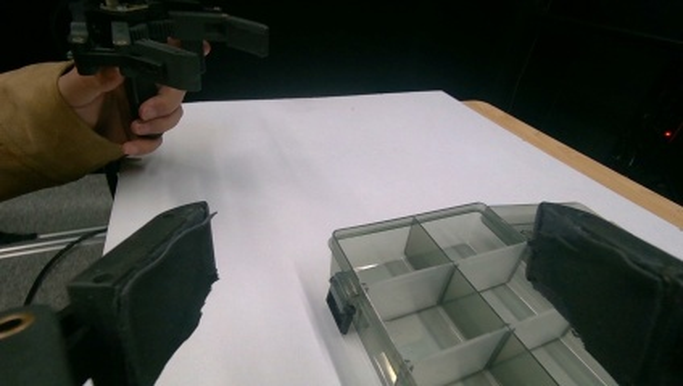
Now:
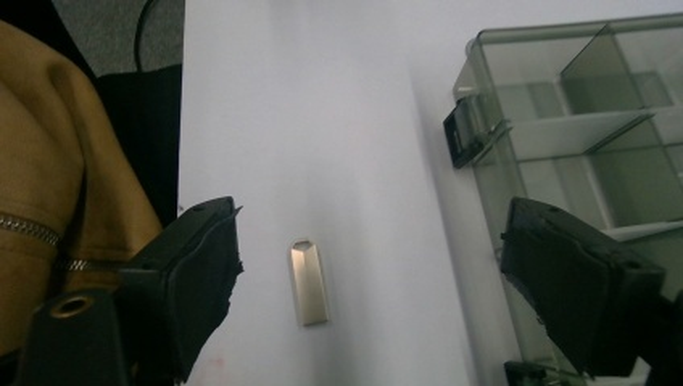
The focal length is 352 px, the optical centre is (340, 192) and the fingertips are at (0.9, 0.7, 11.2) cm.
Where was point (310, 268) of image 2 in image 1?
out of view
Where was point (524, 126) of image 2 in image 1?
[377, 285]
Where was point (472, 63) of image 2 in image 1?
[334, 253]
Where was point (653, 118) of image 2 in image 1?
[458, 267]
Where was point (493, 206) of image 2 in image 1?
[378, 358]
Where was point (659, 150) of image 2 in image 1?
[477, 295]
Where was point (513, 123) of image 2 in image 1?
[367, 284]
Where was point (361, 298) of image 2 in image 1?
out of view
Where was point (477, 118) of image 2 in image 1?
[344, 287]
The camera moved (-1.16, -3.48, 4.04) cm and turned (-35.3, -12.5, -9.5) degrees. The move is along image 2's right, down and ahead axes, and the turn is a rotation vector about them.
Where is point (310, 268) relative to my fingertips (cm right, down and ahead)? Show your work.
Same point in image 1: out of view, so can't triangulate
Depth ≈ 16.3 cm
Right of the camera = (x - centre x) * depth / focal length = (310 - 340) * 16.3 / 352 = -1.4 cm
Down from the camera = (y - centre y) * depth / focal length = (268 - 192) * 16.3 / 352 = 3.5 cm
From the fingertips = (right, down, depth) - fingertips = (-1.4, 3.5, 16.3) - (0.9, 0.7, 11.2) = (-2.3, 2.8, 5.1) cm
Is that point where the fingertips would close? no
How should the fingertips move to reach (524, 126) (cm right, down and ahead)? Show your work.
Same point in image 1: (377, 285)
Lens distortion: small
With the camera's turn undone = (377, 285) rotated by (35.3, 12.5, 9.5) degrees = (464, 72)
Disparity in x = 464 - 524 = -60 px
Pixels from centre = 464 - 340 = 124 px
Depth = (focal length * move right - pixels from centre * move ahead) / disparity = (352 * (-1.16) - 124 * 4.04) / (-60) = (-408.32 - 500.96) / (-60) = -909.28 / (-60) = 15.2 cm
Right of the camera = (x - centre x) * depth / focal length = (524 - 340) * 15.2 / 352 = 7.9 cm
Down from the camera = (y - centre y) * depth / focal length = (126 - 192) * 15.2 / 352 = -2.8 cm
From the fingertips = (right, down, depth) - fingertips = (7.9, -2.8, 15.2) - (0.9, 0.7, 11.2) = (7.0, -3.5, 4.0) cm
Is that point where the fingertips would close? no
